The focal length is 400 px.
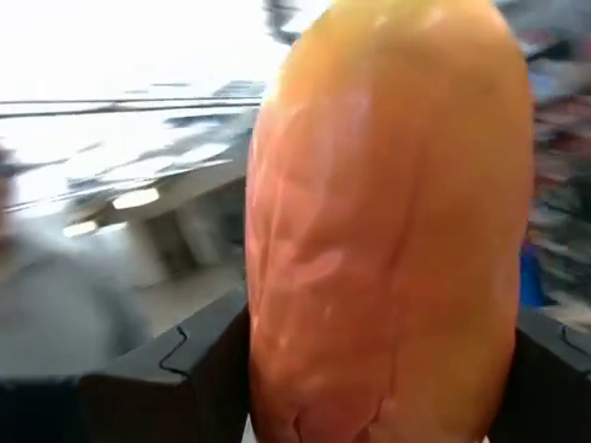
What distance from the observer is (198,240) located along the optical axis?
4282 mm

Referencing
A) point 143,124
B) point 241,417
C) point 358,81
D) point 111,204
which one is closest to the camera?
point 358,81

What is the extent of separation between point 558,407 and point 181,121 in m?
4.050

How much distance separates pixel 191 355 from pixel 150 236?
4.398 metres

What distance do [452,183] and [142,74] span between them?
3.792 meters

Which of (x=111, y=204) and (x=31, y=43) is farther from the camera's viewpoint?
(x=111, y=204)

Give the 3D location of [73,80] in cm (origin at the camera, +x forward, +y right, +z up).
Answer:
(317.1, -173.5, 110.2)

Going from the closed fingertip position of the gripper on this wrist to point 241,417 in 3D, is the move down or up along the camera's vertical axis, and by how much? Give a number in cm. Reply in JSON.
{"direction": "down", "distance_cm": 2.2}

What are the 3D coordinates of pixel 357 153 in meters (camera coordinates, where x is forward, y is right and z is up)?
(0.061, 0.010, 0.010)

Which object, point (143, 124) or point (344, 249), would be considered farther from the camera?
point (143, 124)

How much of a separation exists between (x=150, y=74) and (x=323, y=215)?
380.3 centimetres

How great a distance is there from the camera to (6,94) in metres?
3.002

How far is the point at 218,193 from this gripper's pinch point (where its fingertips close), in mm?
4220

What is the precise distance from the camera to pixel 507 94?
0.060 meters

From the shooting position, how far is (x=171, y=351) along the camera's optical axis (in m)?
0.065

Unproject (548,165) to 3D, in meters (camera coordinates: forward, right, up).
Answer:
(2.029, 1.335, 0.295)

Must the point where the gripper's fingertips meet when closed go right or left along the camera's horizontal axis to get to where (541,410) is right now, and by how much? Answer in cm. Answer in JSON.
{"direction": "right", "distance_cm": 2.5}

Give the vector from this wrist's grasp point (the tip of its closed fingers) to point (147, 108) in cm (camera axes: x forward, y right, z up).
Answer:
(345.8, -132.2, 101.4)

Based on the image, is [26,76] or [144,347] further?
[26,76]

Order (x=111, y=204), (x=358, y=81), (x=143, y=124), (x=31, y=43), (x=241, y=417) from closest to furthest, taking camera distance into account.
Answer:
1. (x=358, y=81)
2. (x=241, y=417)
3. (x=31, y=43)
4. (x=143, y=124)
5. (x=111, y=204)

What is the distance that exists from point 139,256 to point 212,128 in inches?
60.38

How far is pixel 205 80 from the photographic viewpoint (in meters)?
3.699

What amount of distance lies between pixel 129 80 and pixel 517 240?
3.808m

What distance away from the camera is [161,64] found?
3407mm

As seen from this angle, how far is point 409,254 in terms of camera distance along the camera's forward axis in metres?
0.062

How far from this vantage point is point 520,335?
0.069 m

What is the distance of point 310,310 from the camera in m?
0.066
